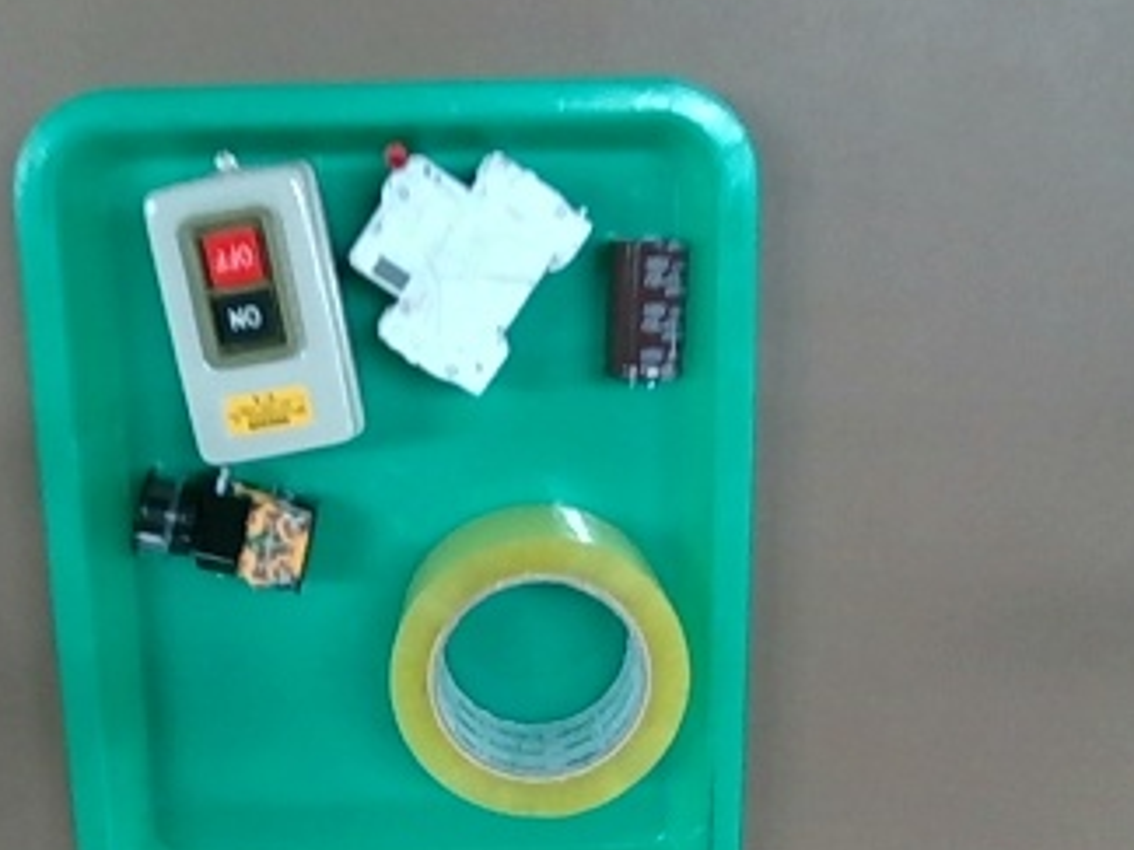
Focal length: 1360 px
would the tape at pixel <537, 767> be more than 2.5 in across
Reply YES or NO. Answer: YES
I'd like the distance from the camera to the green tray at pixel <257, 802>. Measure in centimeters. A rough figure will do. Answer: roughly 57 cm
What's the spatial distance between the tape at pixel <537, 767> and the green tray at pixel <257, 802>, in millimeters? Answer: roughly 125 mm
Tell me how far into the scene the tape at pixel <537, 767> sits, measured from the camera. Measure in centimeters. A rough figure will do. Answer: roughly 52 cm
